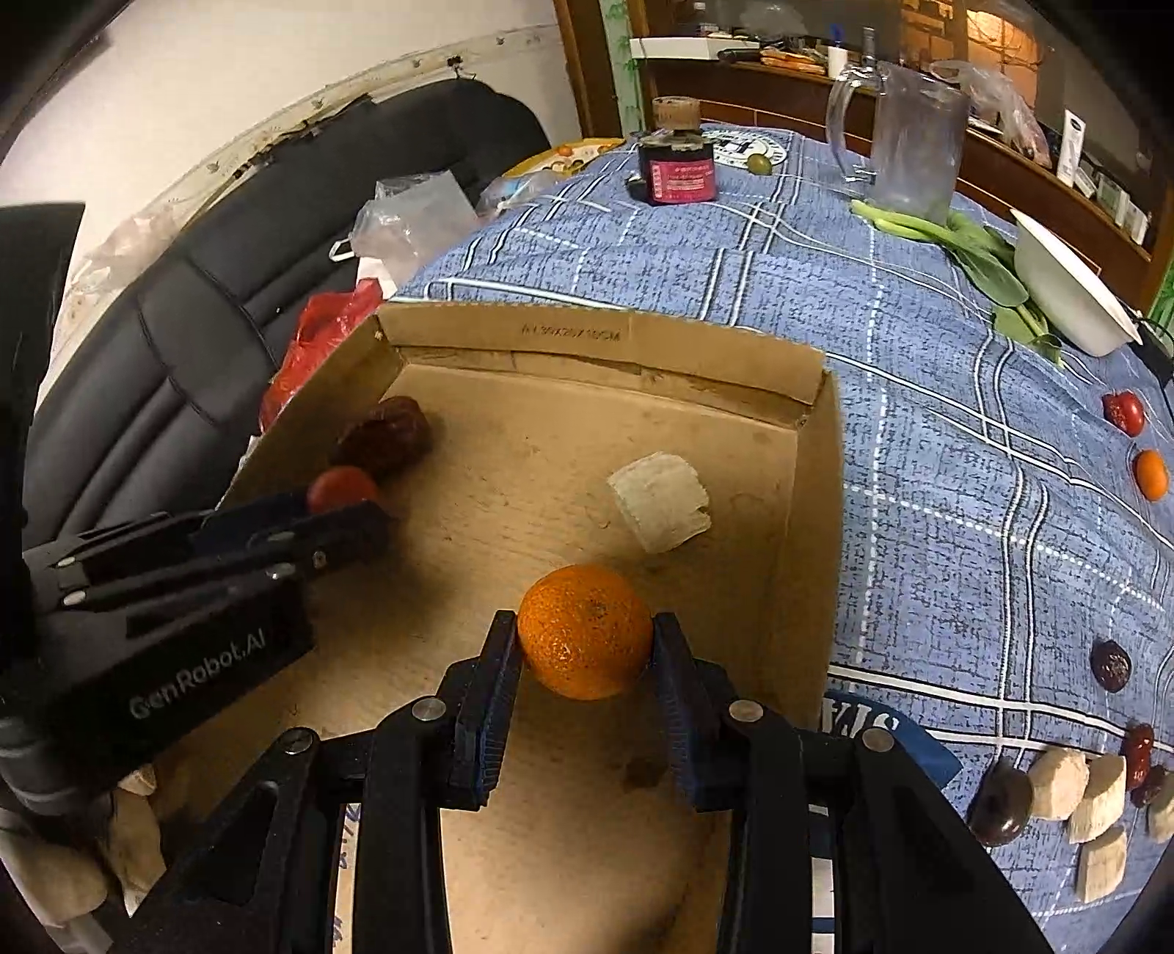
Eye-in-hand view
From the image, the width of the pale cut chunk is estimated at 1.0 inches.
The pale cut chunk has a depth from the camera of 5.0 inches.
